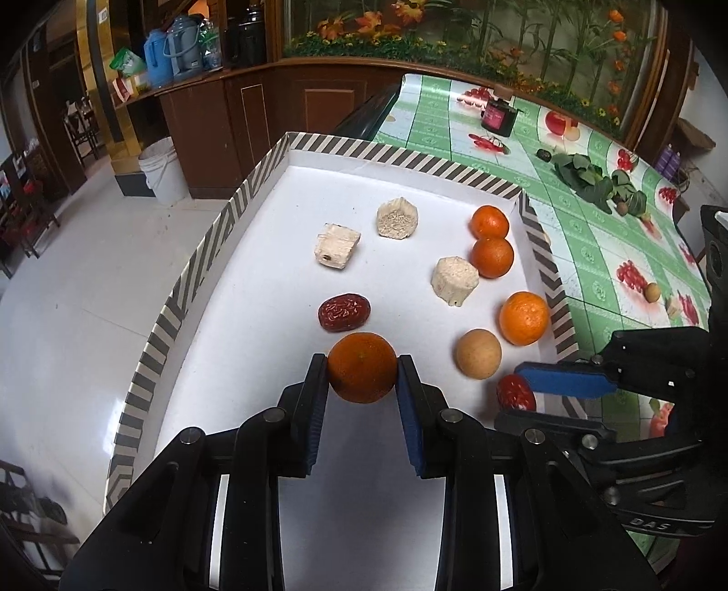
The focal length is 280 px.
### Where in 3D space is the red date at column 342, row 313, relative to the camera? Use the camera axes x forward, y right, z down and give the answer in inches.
5.8, -0.4, 0.3

